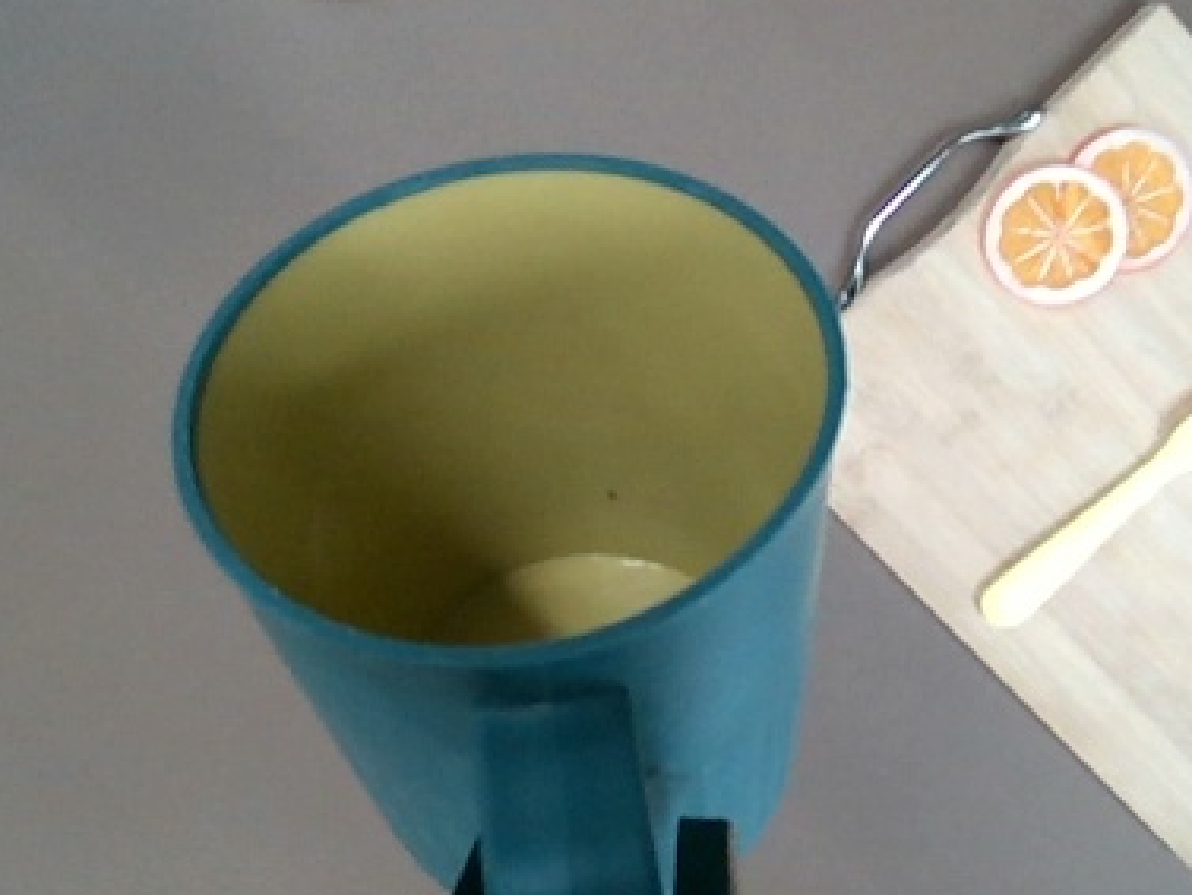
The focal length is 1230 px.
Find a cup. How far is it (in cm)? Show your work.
Position in the image: (504, 428)
Edges: (370, 193), (772, 810)
Span in pixels = √((772 - 370)² + (810 - 193)²) = 736 px
True span ≈ 10.9 cm
Depth = focal length × true span / span in pixels = 1230 × 10.9 / 736 = 18.2 cm
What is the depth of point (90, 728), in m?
0.525
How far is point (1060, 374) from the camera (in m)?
0.523
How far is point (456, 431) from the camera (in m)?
0.198
